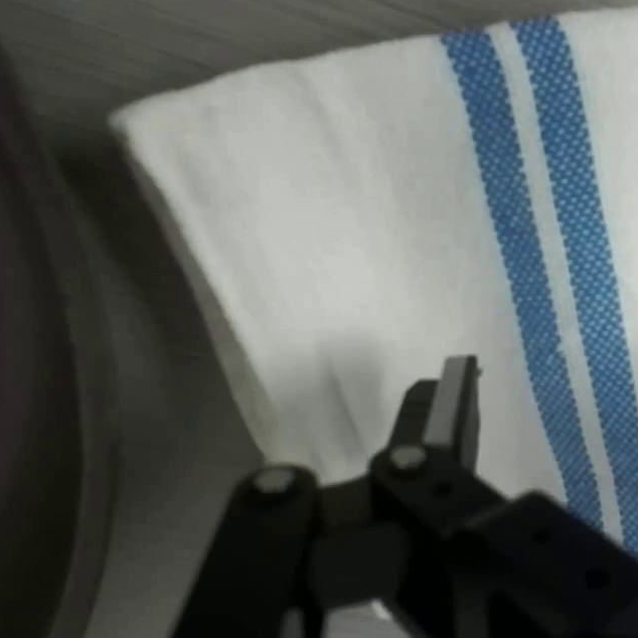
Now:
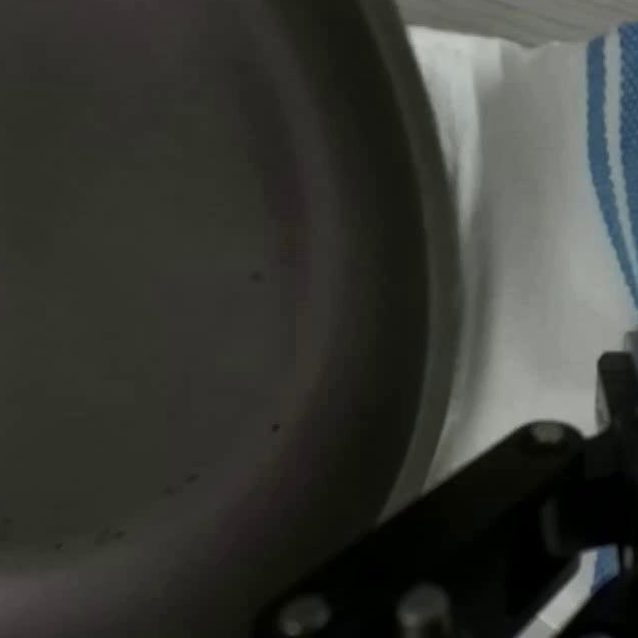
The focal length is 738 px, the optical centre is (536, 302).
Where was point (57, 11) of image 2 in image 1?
out of view
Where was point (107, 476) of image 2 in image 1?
out of view
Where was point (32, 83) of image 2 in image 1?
out of view
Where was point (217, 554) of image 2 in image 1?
out of view
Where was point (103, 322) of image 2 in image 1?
out of view
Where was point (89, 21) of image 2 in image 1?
out of view
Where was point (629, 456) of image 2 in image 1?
on the gripper
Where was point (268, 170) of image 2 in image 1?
out of view
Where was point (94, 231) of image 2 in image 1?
out of view
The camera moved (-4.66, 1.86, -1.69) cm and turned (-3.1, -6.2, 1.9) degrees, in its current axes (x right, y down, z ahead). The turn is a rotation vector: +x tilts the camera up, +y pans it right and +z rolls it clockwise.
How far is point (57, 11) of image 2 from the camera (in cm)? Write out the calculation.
Match in image 1: out of view, so can't triangulate
Estimated depth ≈ 19.0 cm
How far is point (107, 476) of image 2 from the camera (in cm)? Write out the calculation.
Match in image 1: out of view, so can't triangulate
Estimated depth ≈ 23.8 cm
